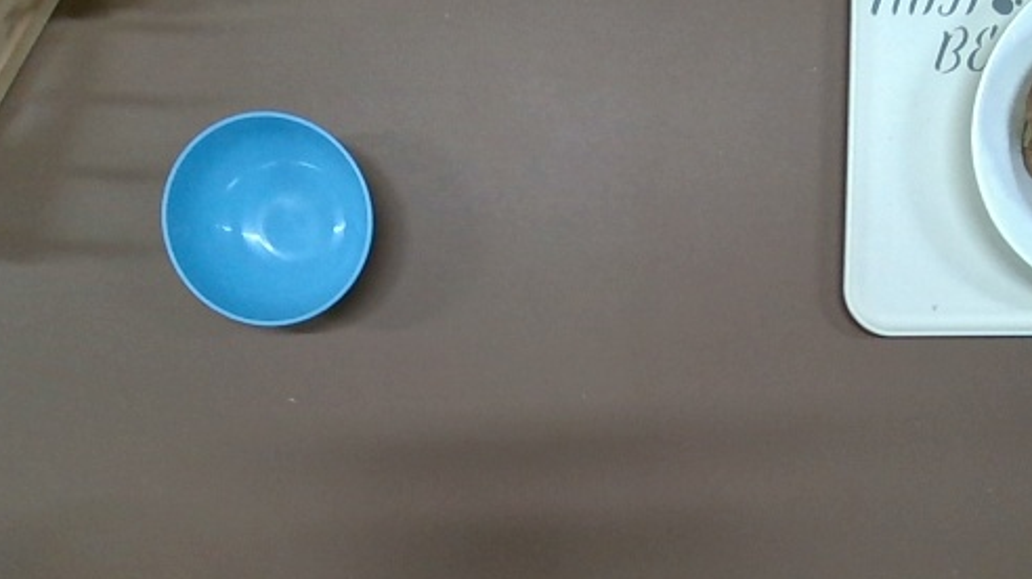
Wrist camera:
Q: Could you tell me the width of the blue bowl? I need it in cm.
A: 13.4
